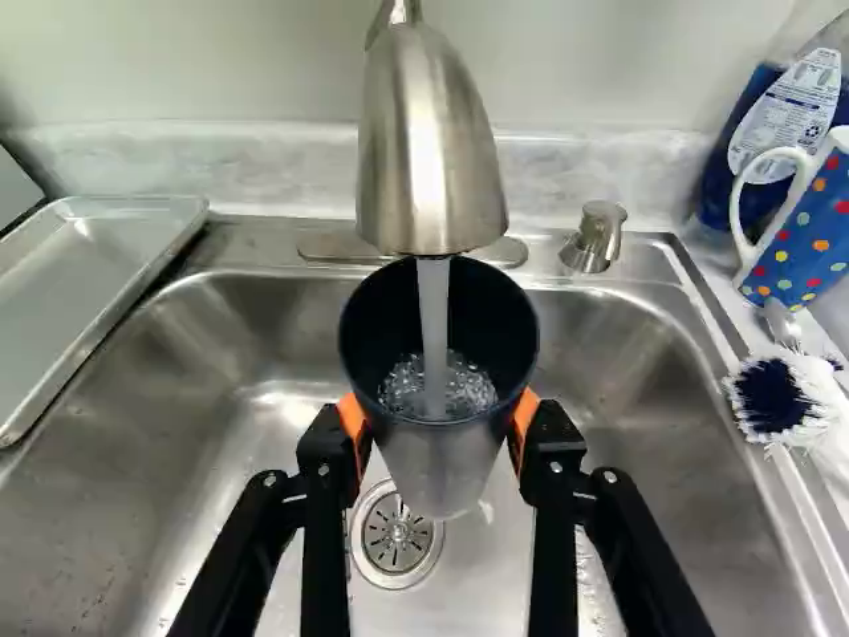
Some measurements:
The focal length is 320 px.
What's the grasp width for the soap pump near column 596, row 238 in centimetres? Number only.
4.5
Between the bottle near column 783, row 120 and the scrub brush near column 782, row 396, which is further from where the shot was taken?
bottle
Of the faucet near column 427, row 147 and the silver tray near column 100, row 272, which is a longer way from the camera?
silver tray
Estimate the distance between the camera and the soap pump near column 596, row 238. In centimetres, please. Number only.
31.7
